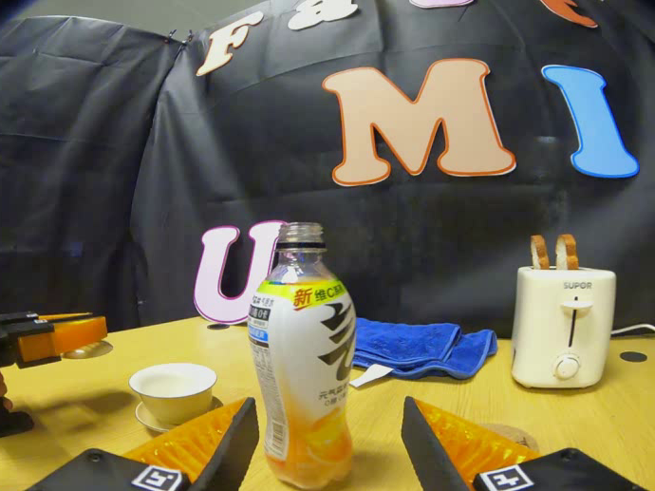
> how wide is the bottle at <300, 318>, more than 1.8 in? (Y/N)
Y.
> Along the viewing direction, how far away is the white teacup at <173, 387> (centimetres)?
About 27.4 cm from the camera.
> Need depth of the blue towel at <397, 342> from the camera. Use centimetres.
Depth: 56.7 cm.
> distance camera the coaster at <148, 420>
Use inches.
9.2 in or so.
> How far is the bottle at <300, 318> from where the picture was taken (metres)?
The bottle at <300, 318> sits about 0.163 m away.
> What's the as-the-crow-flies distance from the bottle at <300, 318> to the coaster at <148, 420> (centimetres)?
Roughly 23.3 cm in a straight line.
